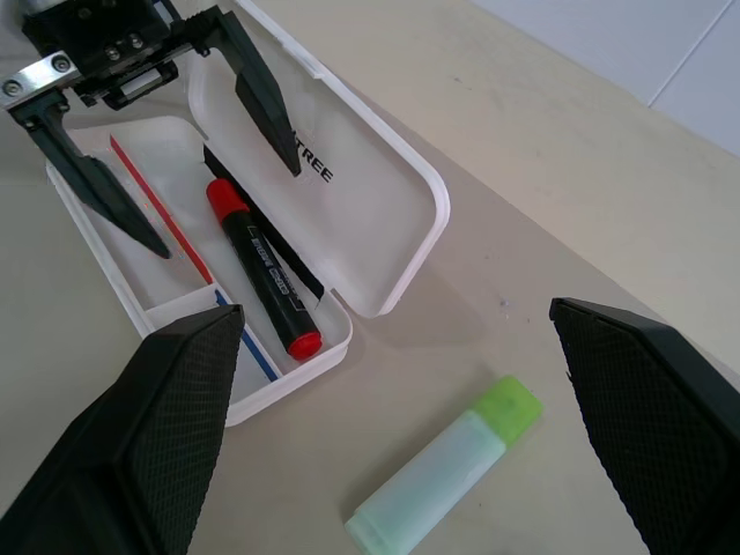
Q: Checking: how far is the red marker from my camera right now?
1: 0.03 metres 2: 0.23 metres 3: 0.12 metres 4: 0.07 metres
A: 2: 0.23 metres
